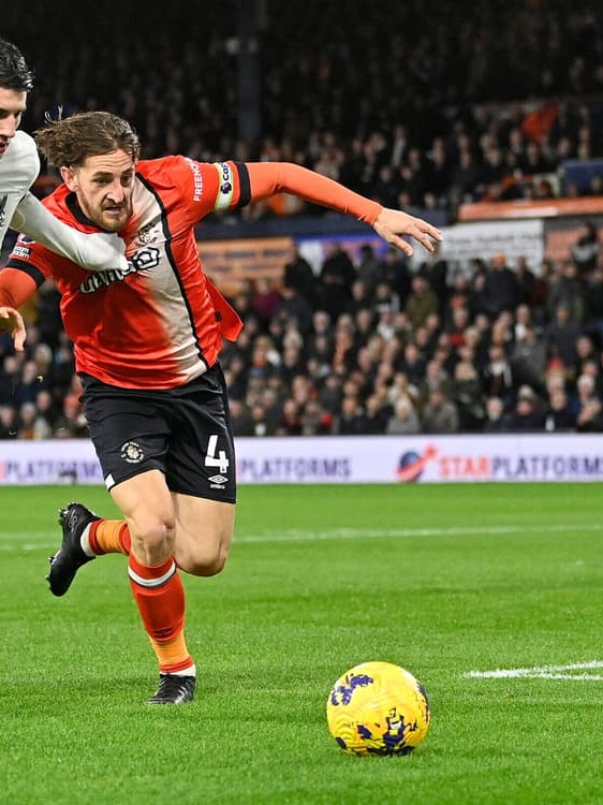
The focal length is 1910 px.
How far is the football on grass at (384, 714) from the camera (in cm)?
564.1
